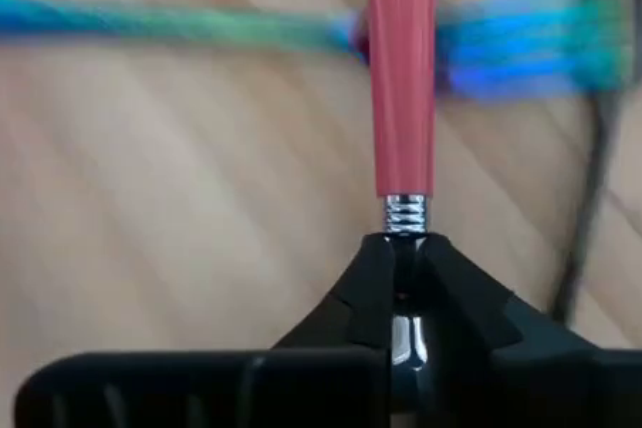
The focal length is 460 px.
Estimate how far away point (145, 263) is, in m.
0.131
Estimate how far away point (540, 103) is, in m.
0.133
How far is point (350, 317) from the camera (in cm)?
6.6
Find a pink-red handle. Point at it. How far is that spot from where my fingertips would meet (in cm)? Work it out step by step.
Where the fingertips would meet: pixel (411, 253), depth ~ 10.9 cm
Pink-red handle: pixel (409, 41), depth ~ 10.2 cm
Forward = object depth - fingertip depth = 10.2 - 10.9 = -0.7 cm
Right of the fingertips ~ -0.1 cm
Down from the fingertips ~ -4.8 cm
Total distance = sqrt(forward**2 + right**2 + down**2) = sqrt((-0.7)**2 + (-0.1)**2 + (-4.8)**2) = 4.9 cm
